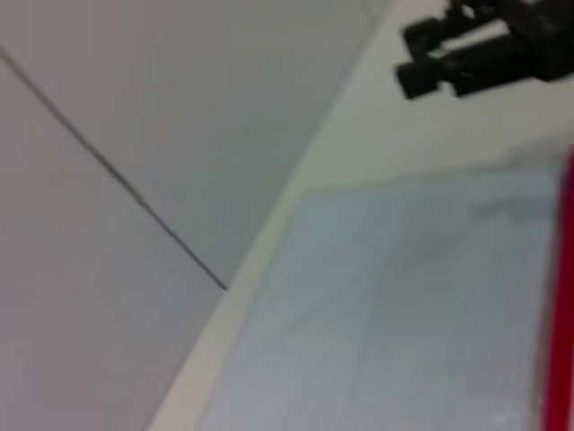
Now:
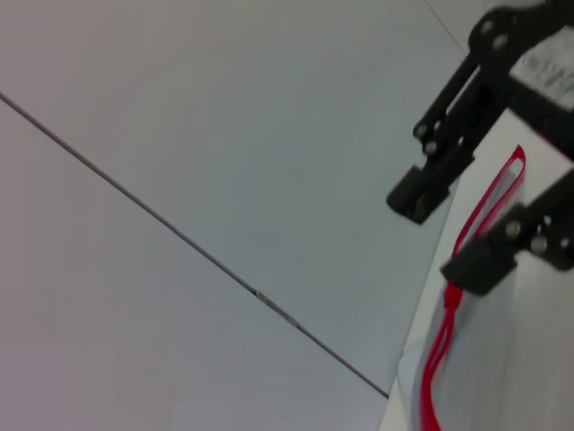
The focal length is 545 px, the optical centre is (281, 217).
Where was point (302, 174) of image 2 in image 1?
[149, 31]
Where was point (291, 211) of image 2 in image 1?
[133, 68]
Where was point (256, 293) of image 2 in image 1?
[82, 145]
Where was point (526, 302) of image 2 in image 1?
[356, 199]
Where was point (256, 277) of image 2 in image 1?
[82, 127]
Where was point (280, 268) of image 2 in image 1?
[113, 125]
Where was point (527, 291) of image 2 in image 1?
[359, 190]
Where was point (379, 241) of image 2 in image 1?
[227, 125]
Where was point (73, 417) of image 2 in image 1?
out of view
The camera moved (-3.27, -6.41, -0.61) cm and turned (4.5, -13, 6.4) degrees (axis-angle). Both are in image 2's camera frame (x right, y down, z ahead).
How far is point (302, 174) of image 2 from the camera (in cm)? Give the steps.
Same point in image 1: (149, 31)
Lens distortion: small
Corrected for the turn = (149, 31) rotated by (-4.5, 13, -6.4) degrees = (260, 91)
Shift in y = 91 − 174 = -83 px
Pixels from centre = 91 − 217 = -126 px
Depth = (focal length × move down − pixels from centre × move ahead) / shift = (545 × (-6.41) − (-126) × (-0.61)) / (-83) = (-3493.45 − 76.86) / (-83) = -3570.31 / (-83) = 43.0 cm
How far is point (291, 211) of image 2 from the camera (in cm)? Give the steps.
Same point in image 1: (133, 68)
Lens distortion: small
Corrected for the turn = (133, 68) rotated by (-4.5, 13, -6.4) degrees = (249, 127)
Shift in y = 127 − 211 = -84 px
Pixels from centre = 127 − 217 = -90 px
Depth = (focal length × move down − pixels from centre × move ahead) / shift = (545 × (-6.41) − (-90) × (-0.61)) / (-84) = (-3493.45 − 54.9) / (-84) = -3548.35 / (-84) = 42.2 cm
